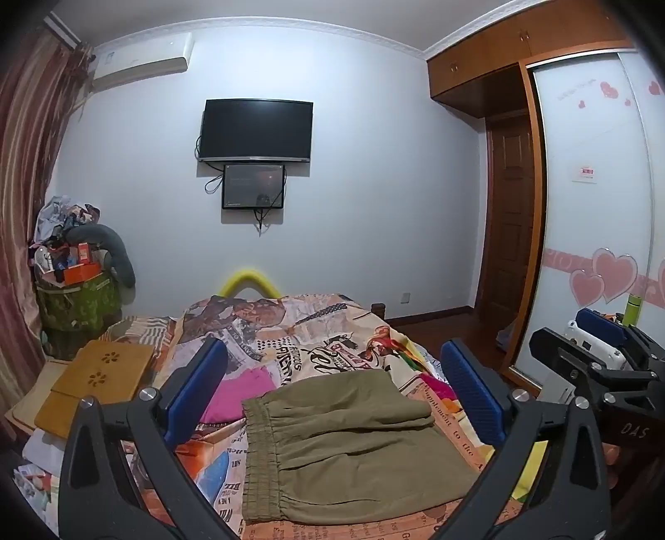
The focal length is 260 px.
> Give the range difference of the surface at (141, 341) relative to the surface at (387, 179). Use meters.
-1.06
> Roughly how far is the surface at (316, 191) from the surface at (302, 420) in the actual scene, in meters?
1.54
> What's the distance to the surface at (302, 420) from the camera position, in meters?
0.43
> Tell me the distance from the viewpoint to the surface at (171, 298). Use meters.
1.54
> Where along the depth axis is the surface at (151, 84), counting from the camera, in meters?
1.14
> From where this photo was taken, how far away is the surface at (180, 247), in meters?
1.50
